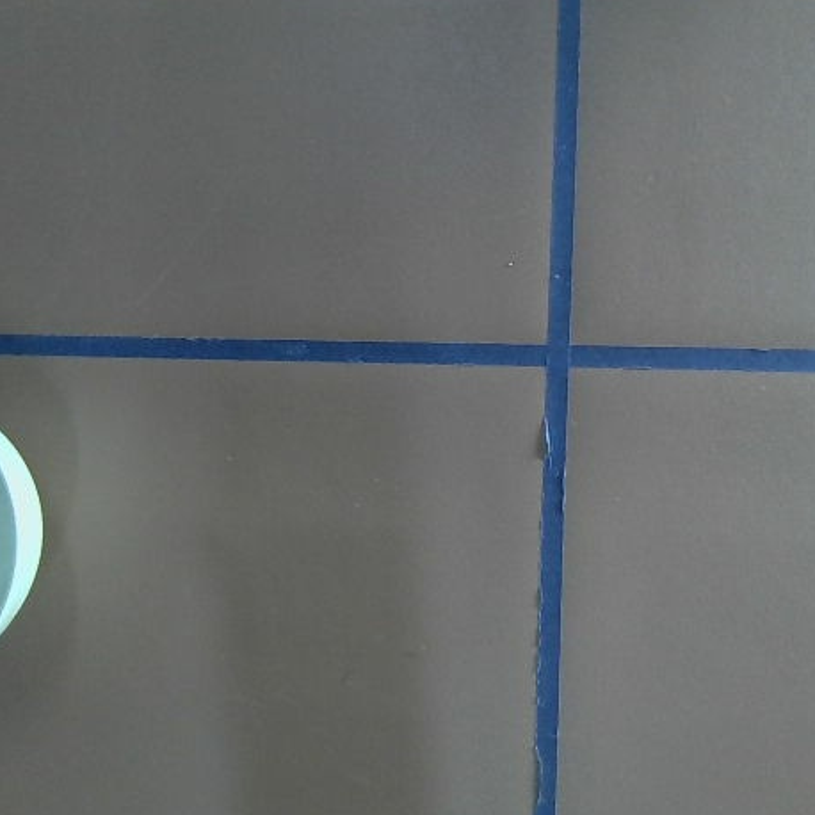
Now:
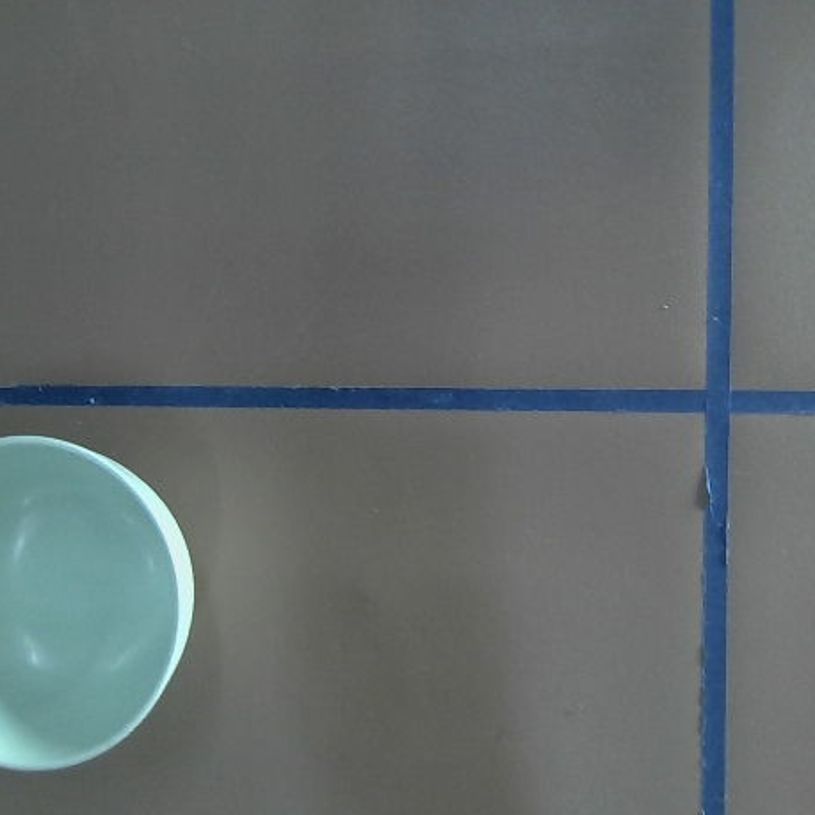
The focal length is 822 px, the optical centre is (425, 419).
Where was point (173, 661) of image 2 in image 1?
[13, 600]
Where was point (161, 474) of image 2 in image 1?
[18, 420]
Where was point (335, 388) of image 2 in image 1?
[192, 338]
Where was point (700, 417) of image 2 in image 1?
[541, 370]
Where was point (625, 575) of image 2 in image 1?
[468, 522]
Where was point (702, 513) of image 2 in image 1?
[540, 462]
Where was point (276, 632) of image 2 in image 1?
[130, 577]
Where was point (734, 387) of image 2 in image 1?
[573, 342]
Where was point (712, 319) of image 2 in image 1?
[554, 276]
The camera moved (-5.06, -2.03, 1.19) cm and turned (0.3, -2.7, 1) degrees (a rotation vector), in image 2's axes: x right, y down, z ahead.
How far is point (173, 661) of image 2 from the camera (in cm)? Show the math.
Same point in image 1: (13, 600)
Lens distortion: small
Corrected for the turn = (13, 600) rotated by (-0.3, 2.7, -1) degrees = (63, 607)
Disparity in x = 63 - 173 = -110 px
Pixels from centre = 63 - 425 = -362 px
Depth = (focal length · move right - pixels from centre · move ahead) / disparity = (822 · (-5.06) - (-362) · 1.19) / (-110) = (-4159.32 - (-430.78)) / (-110) = -3728.54 / (-110) = 33.9 cm
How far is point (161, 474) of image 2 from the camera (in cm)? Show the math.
Same point in image 1: (18, 420)
Lens distortion: small
Corrected for the turn = (18, 420) rotated by (-0.3, 2.7, -1) degrees = (65, 431)
Disparity in x = 65 - 161 = -96 px
Pixels from centre = 65 - 425 = -360 px
Depth = (focal length · move right - pixels from centre · move ahead) / disparity = (822 · (-5.06) - (-360) · 1.19) / (-96) = (-4159.32 - (-428.4)) / (-96) = -3730.92 / (-96) = 38.9 cm
